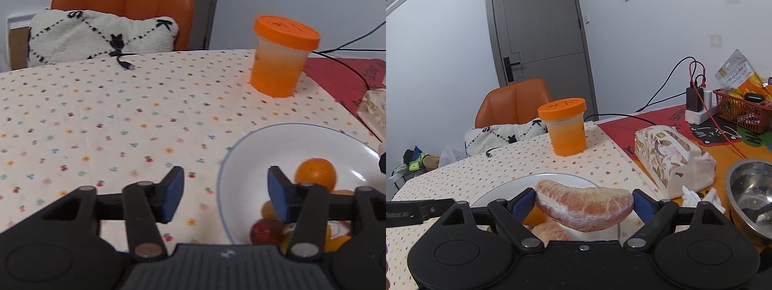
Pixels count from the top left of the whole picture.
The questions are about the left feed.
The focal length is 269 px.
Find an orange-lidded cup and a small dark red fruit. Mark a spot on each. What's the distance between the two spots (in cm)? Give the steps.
Orange-lidded cup: pixel (282, 56), depth ≈ 36.8 cm
Small dark red fruit: pixel (266, 231), depth ≈ 18.0 cm
Gap across the image ≈ 17.0 cm
Depth gap = 36.8 - 18.0 = 18.8 cm
Distance = sqrt(gap across the image^2 + depth gap^2) = sqrt(17.0^2 + 18.8^2) = 25.3 cm
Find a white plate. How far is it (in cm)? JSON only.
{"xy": [287, 135], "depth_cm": 27.5}
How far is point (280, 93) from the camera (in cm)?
40.3
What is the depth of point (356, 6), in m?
0.847
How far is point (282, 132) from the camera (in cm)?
27.3
